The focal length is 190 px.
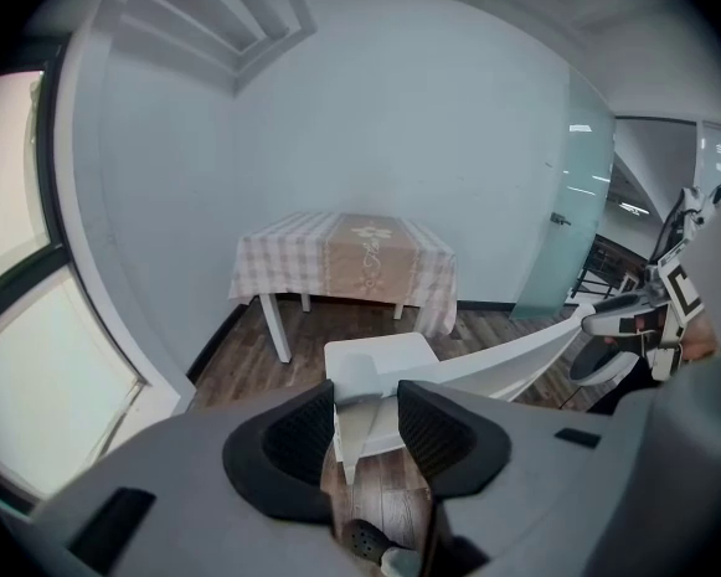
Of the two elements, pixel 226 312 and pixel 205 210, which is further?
pixel 226 312

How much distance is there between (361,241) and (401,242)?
14.9cm

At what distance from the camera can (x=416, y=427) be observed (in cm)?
9.1

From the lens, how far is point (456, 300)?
65.1 cm

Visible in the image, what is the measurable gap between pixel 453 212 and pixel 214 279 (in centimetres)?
164.9

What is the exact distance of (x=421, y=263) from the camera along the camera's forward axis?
64.3 centimetres

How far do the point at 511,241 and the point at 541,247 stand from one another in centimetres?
29.5

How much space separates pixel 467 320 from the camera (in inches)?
58.18

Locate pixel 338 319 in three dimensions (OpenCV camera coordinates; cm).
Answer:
(-17.0, 23.5, 140.3)

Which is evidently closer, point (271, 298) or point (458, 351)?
point (271, 298)

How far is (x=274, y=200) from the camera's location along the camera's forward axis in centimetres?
115.3

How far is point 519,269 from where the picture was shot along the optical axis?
4.586 ft

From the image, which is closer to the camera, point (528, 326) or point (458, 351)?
point (458, 351)

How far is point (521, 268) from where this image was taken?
139.1 centimetres

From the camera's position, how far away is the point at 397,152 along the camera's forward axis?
1.004 metres

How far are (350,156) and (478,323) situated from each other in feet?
5.323

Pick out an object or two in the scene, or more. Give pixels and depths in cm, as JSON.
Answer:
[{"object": "pale wall", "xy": [380, 123], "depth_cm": 91.9}]

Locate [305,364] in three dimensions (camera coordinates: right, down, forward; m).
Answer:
(-0.325, 0.448, 1.049)
